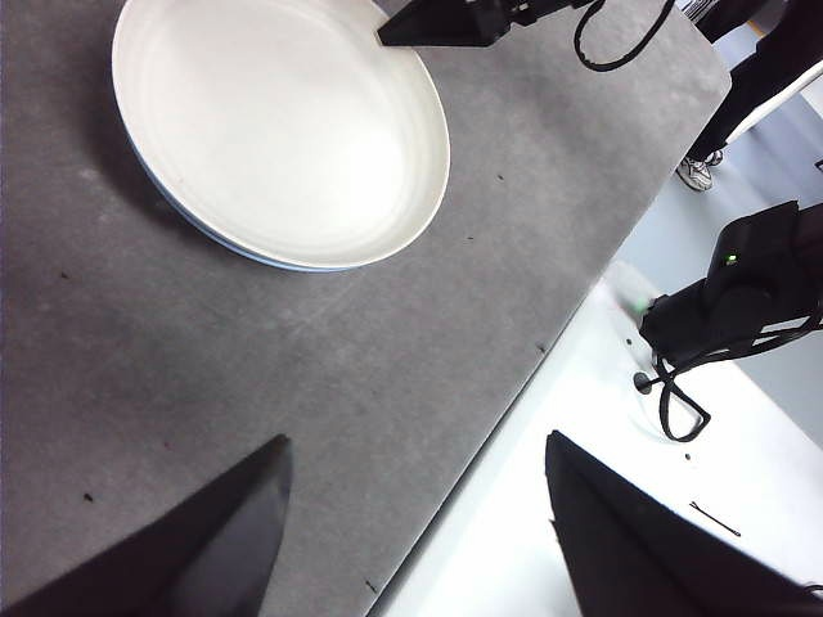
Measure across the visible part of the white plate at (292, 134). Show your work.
True span ≈ 22.3 cm
Edges: (130, 134), (446, 134)
Apparent span = 446 − 130 = 316 px
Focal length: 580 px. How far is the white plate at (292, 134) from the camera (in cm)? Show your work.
Depth = focal length × true span / apparent span = 580 × 22.3 / 316 = 40.9 cm
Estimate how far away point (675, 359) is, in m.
0.500
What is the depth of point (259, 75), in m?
0.424
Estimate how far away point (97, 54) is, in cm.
38.3
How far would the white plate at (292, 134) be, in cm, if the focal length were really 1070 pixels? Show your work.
Depth = focal length × true span / apparent span = 1070 × 22.3 / 316 = 75.5 cm
